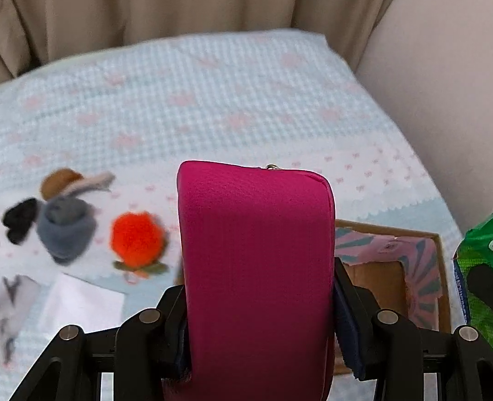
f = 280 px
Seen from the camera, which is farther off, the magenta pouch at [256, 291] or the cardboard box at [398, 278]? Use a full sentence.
Between the magenta pouch at [256, 291] and the cardboard box at [398, 278], the more distant from the lens is the cardboard box.
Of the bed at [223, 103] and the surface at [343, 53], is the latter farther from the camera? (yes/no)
yes
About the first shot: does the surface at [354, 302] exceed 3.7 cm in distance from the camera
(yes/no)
yes
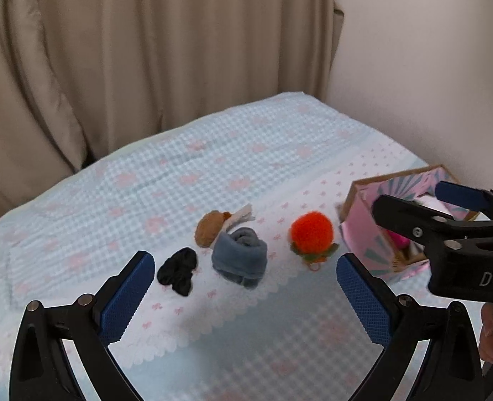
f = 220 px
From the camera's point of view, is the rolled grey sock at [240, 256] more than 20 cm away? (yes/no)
yes
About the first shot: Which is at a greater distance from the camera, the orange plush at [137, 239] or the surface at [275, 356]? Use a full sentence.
Between the orange plush at [137, 239] and the surface at [275, 356], the object deeper in the scene is the orange plush at [137, 239].
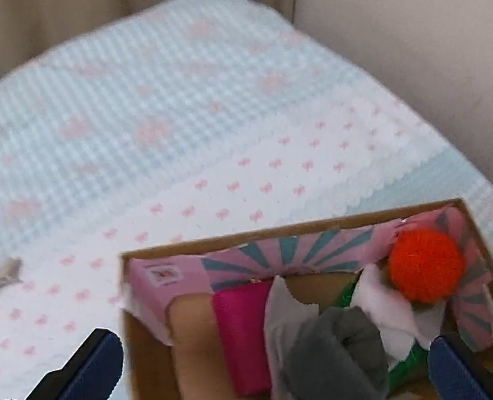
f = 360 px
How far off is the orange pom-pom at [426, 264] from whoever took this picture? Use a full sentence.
The distance between the lens and the orange pom-pom at [426, 264] is 29.8 cm.
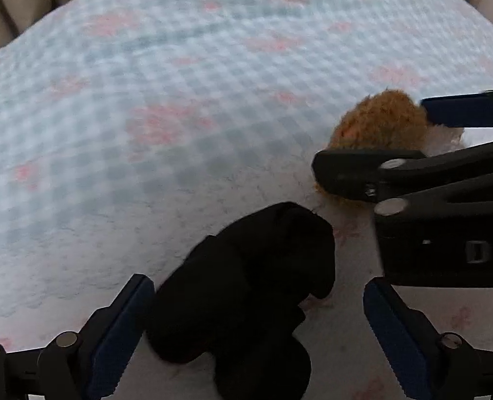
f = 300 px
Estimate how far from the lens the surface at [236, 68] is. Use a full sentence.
From the viewpoint of this photo, the surface at [236, 68] is 20.2 cm away.
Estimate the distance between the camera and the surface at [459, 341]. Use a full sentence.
Along the camera's viewing axis, the surface at [459, 341] is 6.0 cm out.
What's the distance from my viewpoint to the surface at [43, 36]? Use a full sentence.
From the viewpoint of this photo, the surface at [43, 36] is 21.4 cm away.
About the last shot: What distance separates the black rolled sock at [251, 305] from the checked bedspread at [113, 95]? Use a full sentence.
Going straight from the black rolled sock at [251, 305] to the checked bedspread at [113, 95] covers 16.1 cm.
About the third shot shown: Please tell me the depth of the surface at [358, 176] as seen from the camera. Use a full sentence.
The picture puts the surface at [358, 176] at a depth of 43.4 cm.
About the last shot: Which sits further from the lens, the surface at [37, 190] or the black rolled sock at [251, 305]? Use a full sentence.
Between the black rolled sock at [251, 305] and the surface at [37, 190], the object deeper in the scene is the surface at [37, 190].
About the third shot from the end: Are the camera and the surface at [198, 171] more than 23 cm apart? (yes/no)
yes
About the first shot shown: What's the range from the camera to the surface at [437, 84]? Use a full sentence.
The distance between the lens and the surface at [437, 84] is 53.9 cm.
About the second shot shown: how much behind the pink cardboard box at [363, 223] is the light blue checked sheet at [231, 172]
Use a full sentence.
The extra depth of the light blue checked sheet at [231, 172] over the pink cardboard box at [363, 223] is 17.2 cm.
